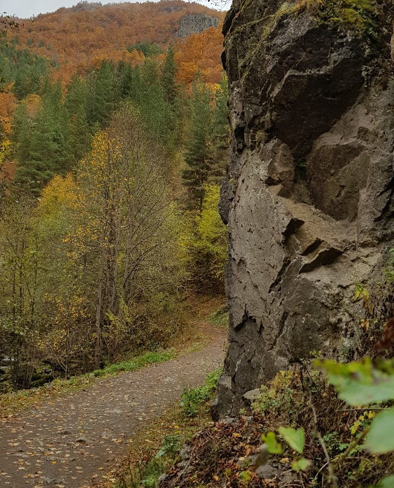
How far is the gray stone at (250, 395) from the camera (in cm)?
553.5
